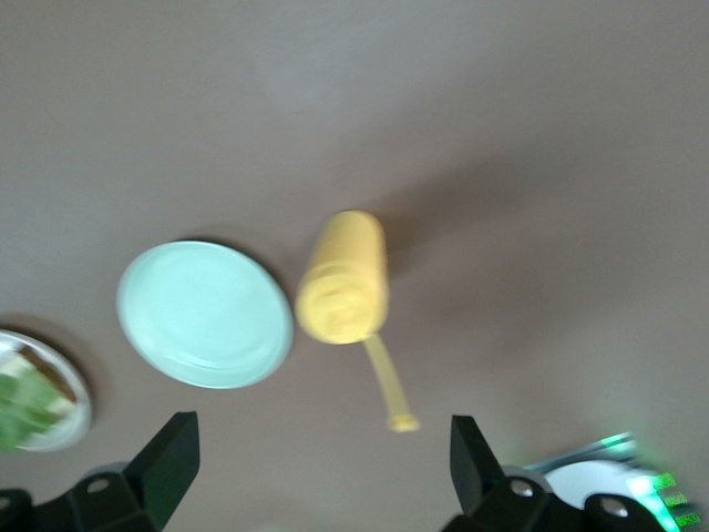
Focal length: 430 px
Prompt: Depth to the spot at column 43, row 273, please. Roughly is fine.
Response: 52 centimeters

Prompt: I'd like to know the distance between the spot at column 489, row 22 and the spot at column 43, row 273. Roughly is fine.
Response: 57 centimeters

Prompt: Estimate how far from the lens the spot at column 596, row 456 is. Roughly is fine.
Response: 59 centimeters

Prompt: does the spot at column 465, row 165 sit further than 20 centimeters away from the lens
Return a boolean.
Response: True

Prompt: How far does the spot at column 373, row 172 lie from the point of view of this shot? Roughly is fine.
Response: 45 centimeters

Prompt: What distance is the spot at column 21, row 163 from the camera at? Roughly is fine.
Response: 46 centimeters

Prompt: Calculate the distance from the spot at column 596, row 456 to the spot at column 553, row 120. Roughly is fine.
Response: 46 centimeters

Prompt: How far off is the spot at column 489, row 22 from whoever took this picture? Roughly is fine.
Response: 38 centimeters

